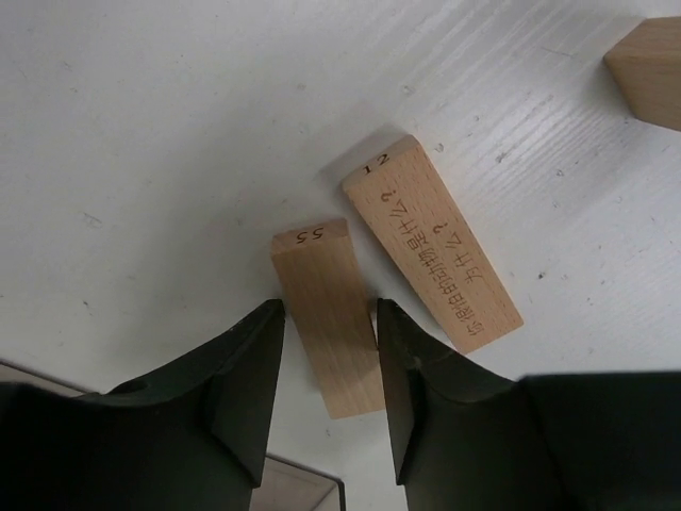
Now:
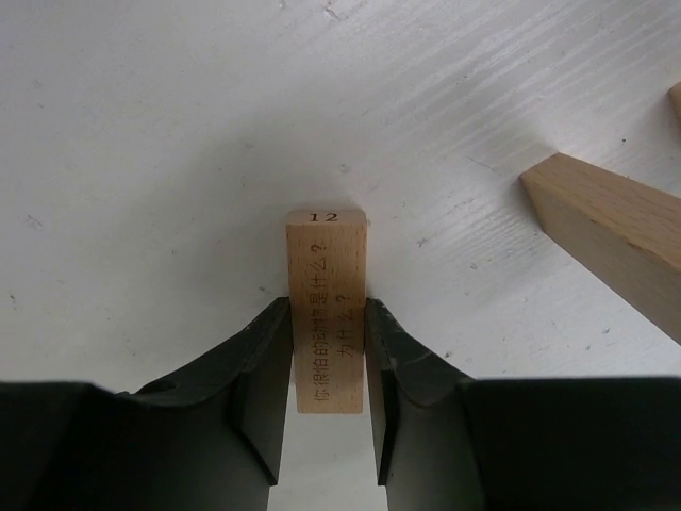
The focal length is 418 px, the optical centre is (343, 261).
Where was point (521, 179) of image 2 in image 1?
[606, 60]
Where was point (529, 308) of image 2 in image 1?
[624, 207]
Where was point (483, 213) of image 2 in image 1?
[565, 110]
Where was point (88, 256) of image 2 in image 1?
[153, 244]
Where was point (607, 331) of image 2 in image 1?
out of view
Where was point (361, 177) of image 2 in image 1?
[427, 96]
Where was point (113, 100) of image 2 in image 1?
[149, 66]
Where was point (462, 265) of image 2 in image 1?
[547, 174]
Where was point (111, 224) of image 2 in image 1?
[170, 205]
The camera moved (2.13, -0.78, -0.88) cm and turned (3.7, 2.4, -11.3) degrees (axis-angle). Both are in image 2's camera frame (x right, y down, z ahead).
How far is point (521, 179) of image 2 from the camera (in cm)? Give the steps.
Match in image 1: (606, 60)
Lens distortion: small
Corrected for the turn = (606, 60) rotated by (-3.7, -2.4, 11.3) degrees = (606, 147)
Parallax in x = 606 - 521 = 85 px
Pixels from centre = 606 - 343 = 263 px
Depth = (focal length * move right - pixels from centre * move ahead) / parallax = (418 * 2.13 - 263 * (-0.88)) / 85 = (890.34 - (-231.44)) / 85 = 1121.78 / 85 = 13.2 cm
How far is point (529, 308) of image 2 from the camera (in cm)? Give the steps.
Match in image 1: (624, 207)
Lens distortion: small
Corrected for the turn = (624, 207) rotated by (-3.7, -2.4, 11.3) degrees = (601, 288)
Parallax in x = 601 - 529 = 72 px
Pixels from centre = 601 - 343 = 258 px
Depth = (focal length * move right - pixels from centre * move ahead) / parallax = (418 * 2.13 - 258 * (-0.88)) / 72 = (890.34 - (-227.04)) / 72 = 1117.38 / 72 = 15.5 cm
